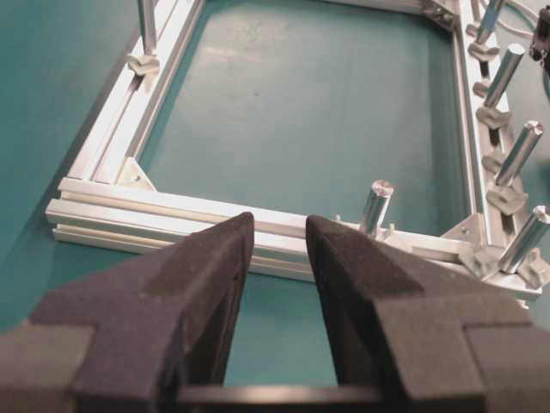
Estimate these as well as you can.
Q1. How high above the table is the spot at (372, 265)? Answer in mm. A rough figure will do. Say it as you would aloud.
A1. Two hundred thirty-two millimetres

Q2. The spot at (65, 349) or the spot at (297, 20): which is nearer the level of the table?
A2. The spot at (297, 20)

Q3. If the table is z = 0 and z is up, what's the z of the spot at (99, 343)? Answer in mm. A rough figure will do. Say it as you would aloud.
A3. Two hundred forty-four millimetres

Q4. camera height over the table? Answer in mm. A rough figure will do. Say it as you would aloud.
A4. Three hundred one millimetres

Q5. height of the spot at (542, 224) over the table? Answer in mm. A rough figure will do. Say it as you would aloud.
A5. Seventy-nine millimetres

